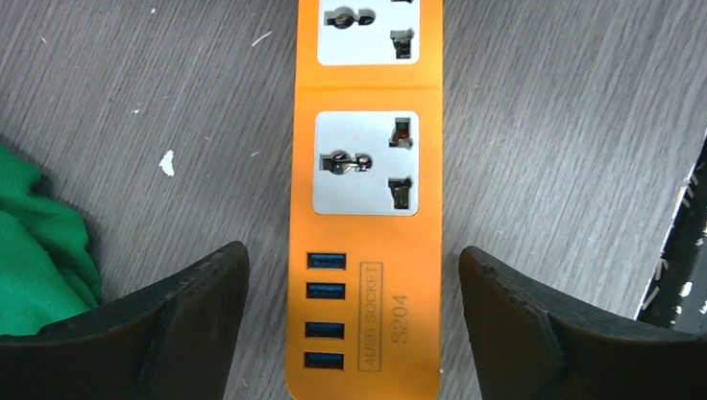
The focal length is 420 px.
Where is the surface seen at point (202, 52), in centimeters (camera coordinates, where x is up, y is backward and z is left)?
(6.2, -17.5, 6.3)

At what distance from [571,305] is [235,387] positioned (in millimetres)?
127

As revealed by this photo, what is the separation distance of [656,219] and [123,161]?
21.1 centimetres

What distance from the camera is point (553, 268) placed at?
0.152m

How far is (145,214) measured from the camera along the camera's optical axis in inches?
6.72

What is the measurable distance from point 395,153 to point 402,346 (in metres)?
0.060

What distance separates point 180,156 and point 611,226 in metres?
0.171

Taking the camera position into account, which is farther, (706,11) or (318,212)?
(706,11)

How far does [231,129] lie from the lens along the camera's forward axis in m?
0.171

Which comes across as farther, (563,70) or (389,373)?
(563,70)

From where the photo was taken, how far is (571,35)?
0.160 m

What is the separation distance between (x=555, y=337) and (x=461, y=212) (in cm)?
8.5

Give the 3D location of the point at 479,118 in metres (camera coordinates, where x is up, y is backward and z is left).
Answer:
(0.032, -0.161, -0.049)

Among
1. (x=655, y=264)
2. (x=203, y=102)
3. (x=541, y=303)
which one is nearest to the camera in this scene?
(x=541, y=303)

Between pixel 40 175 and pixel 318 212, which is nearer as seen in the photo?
pixel 318 212

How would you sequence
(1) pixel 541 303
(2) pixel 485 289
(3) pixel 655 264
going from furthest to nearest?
(3) pixel 655 264
(2) pixel 485 289
(1) pixel 541 303

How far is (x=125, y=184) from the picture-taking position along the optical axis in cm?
17.3

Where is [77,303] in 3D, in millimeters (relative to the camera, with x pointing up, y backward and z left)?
(-36, -142, 95)

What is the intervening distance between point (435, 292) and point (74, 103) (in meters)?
0.169

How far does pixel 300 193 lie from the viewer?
13.4 cm

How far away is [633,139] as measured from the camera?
154 mm

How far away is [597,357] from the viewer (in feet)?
0.204

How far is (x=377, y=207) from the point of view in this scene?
0.131 meters
